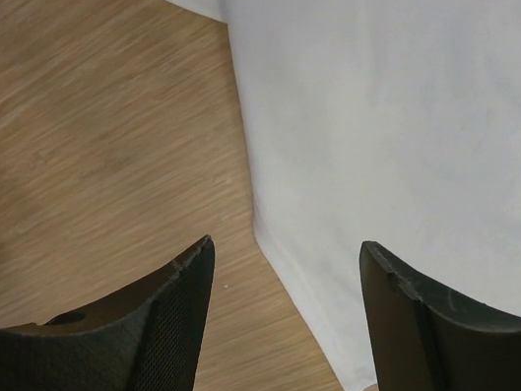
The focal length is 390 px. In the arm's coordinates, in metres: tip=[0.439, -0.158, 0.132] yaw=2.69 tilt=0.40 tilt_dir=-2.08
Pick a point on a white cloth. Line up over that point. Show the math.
White cloth: at (427, 97)
Where the gripper would land: (286, 142)
Offset right in the image ≈ 0.089 m
Offset up in the image ≈ 0.030 m
Image right, in the arm's axes = (cos(yaw), sin(yaw)) = (cos(2.69), sin(2.69)) = (-0.900, 0.436)
Image up, in the arm's axes = (-sin(yaw), cos(yaw)) = (-0.436, -0.900)
Move = offset right * image right + offset up * image up = 0.089 * (-0.900, 0.436) + 0.030 * (-0.436, -0.900) = (-0.093, 0.012) m
Target = tip + move = (0.439, -0.158) + (-0.093, 0.012) = (0.346, -0.146) m
Distance to move = sqrt((-0.093)^2 + 0.012^2) = 0.094 m
Lined up before the move (within 0.02 m)? 0.094 >= 0.02, so no
